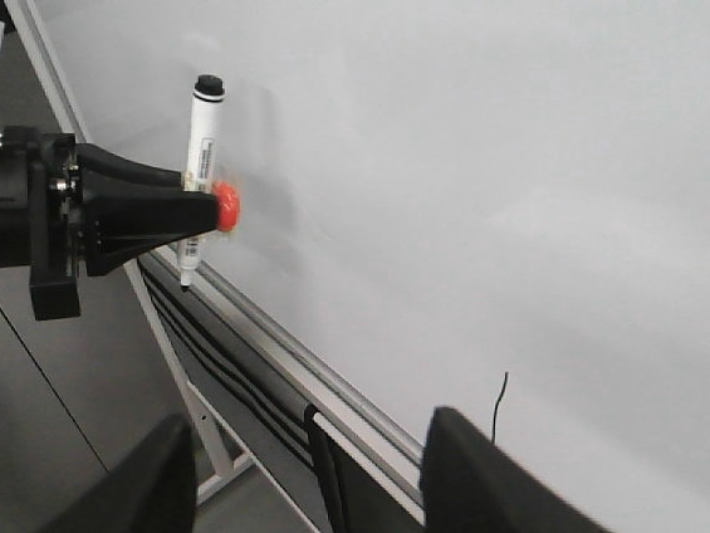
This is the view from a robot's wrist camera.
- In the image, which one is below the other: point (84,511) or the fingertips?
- Point (84,511)
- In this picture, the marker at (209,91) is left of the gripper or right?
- Left
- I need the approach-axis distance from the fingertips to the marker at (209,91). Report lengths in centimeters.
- 21.5 cm
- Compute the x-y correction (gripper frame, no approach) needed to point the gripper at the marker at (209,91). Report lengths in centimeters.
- Left by 4.8 cm, up by 5.5 cm
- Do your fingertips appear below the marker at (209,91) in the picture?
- Yes
